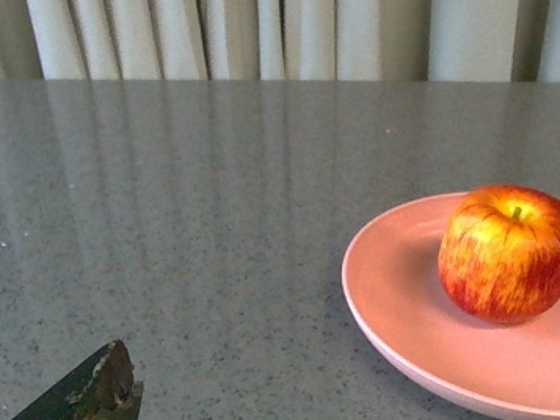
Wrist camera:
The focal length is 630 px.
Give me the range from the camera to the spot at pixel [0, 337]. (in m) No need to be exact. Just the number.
0.34
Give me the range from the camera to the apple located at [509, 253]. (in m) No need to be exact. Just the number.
0.29
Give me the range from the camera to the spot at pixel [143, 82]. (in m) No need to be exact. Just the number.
0.73
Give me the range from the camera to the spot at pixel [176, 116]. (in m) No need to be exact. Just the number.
0.63
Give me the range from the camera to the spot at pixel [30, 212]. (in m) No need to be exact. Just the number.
0.46
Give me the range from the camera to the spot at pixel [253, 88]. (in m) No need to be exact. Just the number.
0.70
